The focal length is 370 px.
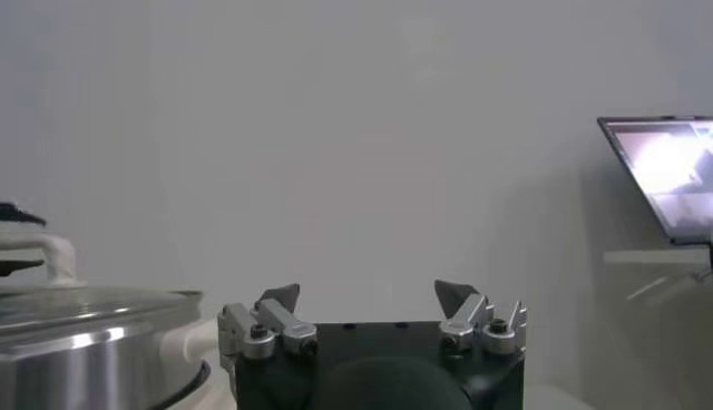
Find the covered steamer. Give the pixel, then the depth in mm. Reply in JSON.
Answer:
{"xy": [77, 358], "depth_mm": 216}

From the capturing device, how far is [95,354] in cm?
22.3

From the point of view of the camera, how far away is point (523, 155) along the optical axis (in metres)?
0.679

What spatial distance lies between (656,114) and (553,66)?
23.5 cm

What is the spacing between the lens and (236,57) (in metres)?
0.655

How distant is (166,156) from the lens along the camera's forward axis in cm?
64.2

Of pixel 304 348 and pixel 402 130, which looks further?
pixel 402 130

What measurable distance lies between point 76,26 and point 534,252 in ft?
2.983

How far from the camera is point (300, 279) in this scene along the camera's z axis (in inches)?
24.89

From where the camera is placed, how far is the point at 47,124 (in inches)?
24.99

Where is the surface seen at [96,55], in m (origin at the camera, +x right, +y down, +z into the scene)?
(-0.468, -0.279, 0.646)

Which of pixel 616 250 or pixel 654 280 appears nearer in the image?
pixel 654 280

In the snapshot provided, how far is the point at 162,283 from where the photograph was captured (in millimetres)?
626

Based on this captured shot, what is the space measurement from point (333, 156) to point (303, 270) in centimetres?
20.9

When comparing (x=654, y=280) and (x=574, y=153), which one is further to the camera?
(x=574, y=153)

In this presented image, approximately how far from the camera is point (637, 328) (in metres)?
0.656

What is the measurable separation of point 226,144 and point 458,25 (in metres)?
0.486

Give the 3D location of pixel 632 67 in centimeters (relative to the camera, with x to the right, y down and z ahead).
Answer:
(54.4, -28.7, 72.3)
